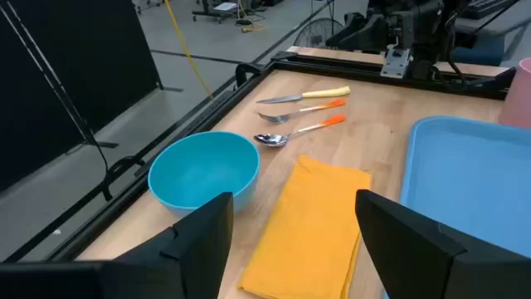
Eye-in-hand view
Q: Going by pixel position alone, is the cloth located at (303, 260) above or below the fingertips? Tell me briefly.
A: In the picture, the cloth located at (303, 260) is below the fingertips.
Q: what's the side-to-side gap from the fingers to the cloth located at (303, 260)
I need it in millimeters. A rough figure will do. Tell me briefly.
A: Best guess: 31 millimetres right.
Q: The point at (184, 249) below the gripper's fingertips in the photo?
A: Yes.
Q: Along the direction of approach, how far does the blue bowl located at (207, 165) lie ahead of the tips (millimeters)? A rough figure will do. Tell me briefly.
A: 296 millimetres more.
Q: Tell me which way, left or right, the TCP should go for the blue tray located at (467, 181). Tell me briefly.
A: right
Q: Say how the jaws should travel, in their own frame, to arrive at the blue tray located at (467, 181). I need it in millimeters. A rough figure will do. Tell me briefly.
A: Move 287 millimetres right, 121 millimetres down and 262 millimetres forward.
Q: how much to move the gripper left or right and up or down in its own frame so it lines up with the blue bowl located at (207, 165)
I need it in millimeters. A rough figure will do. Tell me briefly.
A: You'd move 106 millimetres left and 110 millimetres down.
